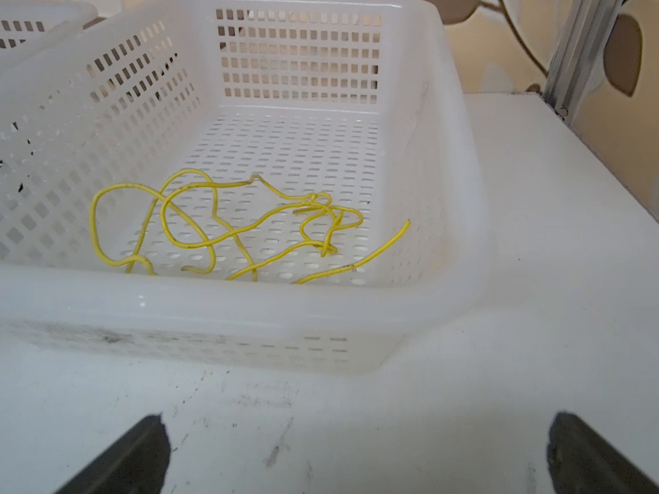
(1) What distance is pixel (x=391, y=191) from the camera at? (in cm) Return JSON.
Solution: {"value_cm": 28.9}
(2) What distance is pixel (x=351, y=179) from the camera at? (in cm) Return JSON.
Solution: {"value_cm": 32.2}
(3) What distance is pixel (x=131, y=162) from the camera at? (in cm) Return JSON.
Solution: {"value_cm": 30.3}
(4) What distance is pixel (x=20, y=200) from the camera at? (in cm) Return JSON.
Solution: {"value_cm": 22.5}
